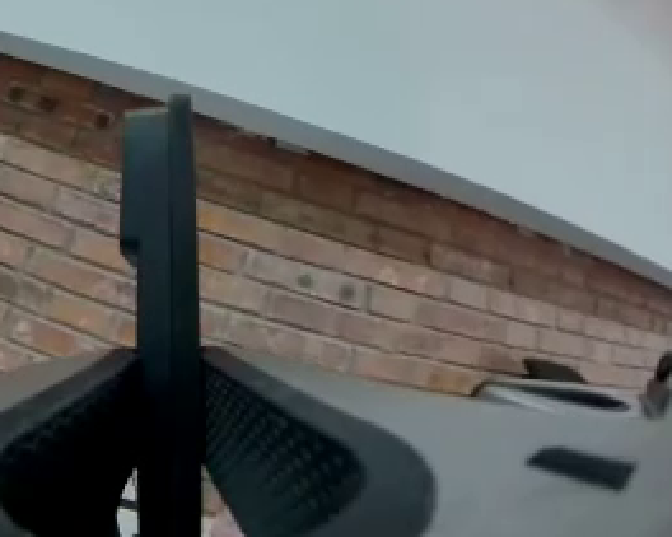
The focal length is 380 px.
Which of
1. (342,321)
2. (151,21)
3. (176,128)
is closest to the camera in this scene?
(176,128)

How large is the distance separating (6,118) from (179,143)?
2.293 ft

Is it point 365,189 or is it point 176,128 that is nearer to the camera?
point 176,128

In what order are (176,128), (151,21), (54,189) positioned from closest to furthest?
(176,128)
(151,21)
(54,189)

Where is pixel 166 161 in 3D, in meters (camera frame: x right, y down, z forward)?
(-0.048, -0.030, 0.102)

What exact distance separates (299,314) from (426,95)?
0.459 metres

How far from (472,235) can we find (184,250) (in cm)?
86.6

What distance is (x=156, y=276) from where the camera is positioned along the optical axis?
102 mm

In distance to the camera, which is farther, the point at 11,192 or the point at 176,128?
the point at 11,192

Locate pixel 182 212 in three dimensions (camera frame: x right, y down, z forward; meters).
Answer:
(-0.043, -0.015, 0.105)

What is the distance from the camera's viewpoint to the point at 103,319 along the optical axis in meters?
0.572

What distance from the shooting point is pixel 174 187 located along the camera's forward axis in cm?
10.3

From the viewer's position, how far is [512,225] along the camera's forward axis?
0.959m

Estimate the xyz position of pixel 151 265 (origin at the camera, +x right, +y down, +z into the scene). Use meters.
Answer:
(-0.050, 0.001, 0.101)

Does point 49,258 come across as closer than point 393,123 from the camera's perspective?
Yes

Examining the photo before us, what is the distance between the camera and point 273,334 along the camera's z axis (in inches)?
27.53

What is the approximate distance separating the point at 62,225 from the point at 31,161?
0.139 meters

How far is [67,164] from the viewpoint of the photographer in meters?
0.543

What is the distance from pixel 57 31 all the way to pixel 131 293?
18.64 inches

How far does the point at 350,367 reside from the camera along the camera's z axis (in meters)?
0.759

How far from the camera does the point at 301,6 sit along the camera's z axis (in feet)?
2.006

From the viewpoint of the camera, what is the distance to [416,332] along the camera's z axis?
0.824 m

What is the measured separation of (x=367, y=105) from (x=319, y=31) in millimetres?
161
